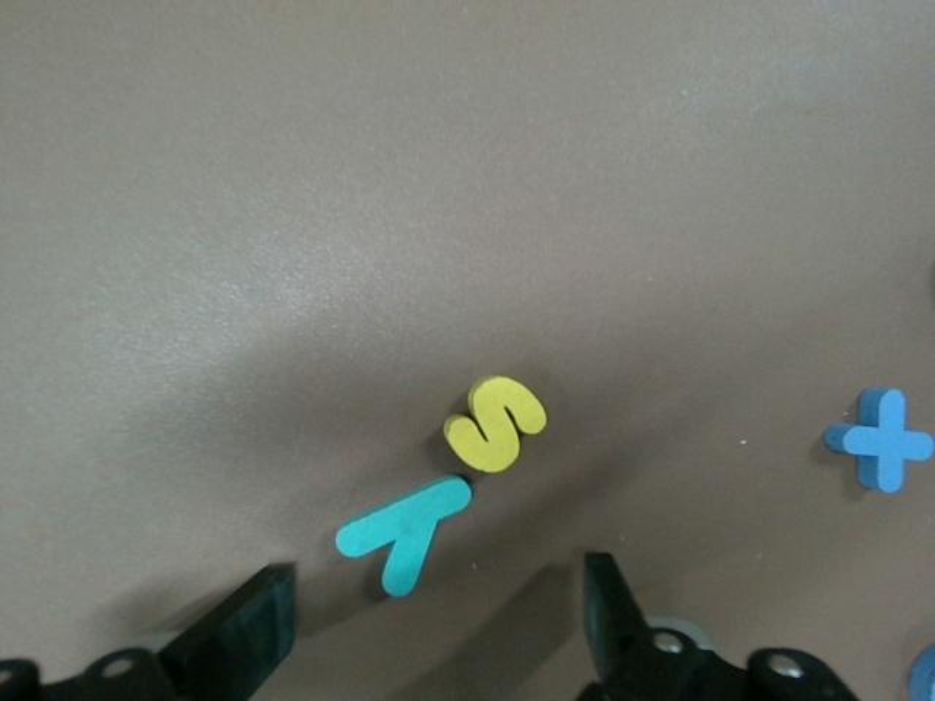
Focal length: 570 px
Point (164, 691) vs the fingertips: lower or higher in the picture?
Lower
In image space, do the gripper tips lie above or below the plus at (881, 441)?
Below
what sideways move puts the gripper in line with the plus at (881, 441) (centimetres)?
Right 13.0 cm
